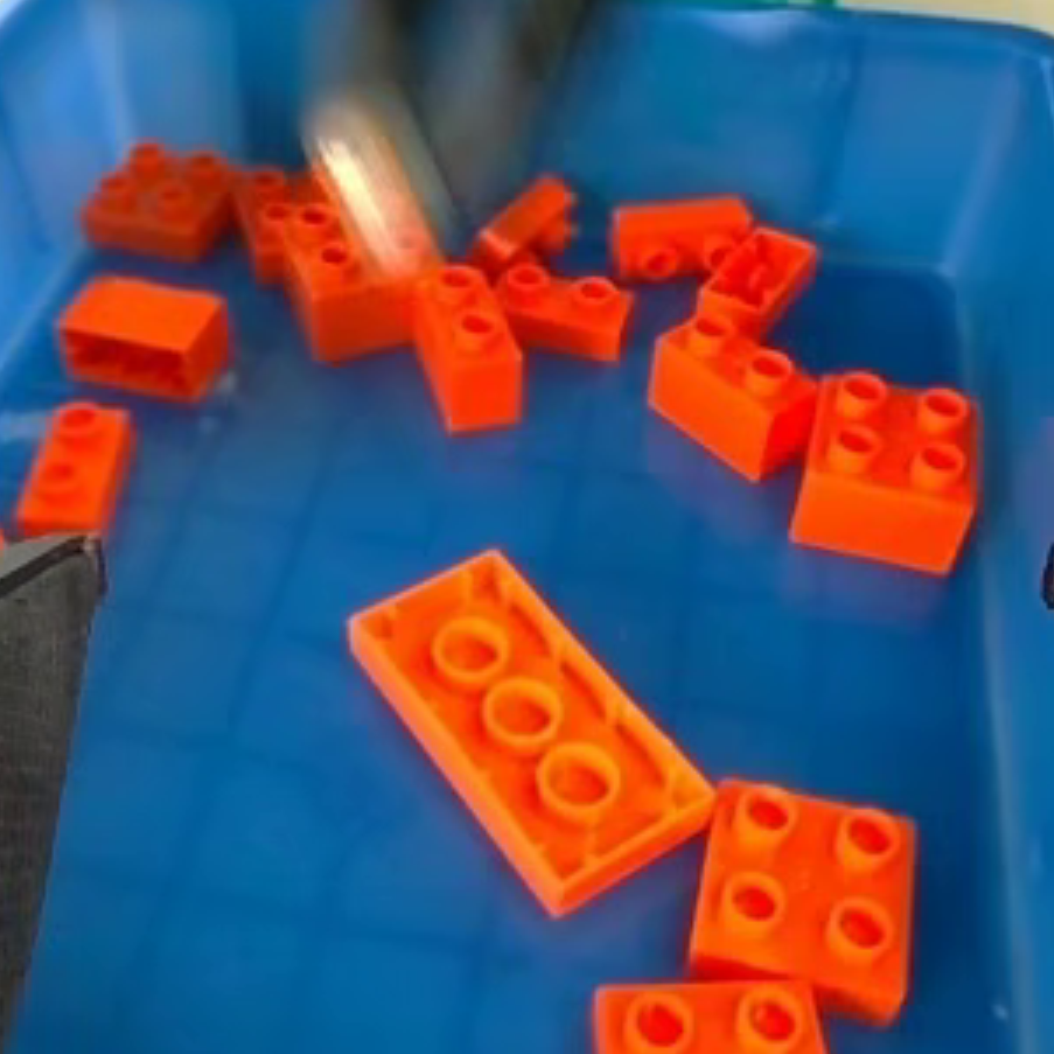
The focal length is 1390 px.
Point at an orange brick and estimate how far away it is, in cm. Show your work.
Position in the image: (565, 772)
Edges: (428, 583), (640, 866)
Apparent size = sqrt((640 - 428)^2 + (866 - 583)^2) = 354 px
Real size ≈ 6.0 cm
Depth = focal length * real size / apparent size = 1390 * 6.0 / 354 = 23.6 cm
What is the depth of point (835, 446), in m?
0.249
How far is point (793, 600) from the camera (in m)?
0.251
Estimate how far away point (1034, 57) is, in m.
0.275
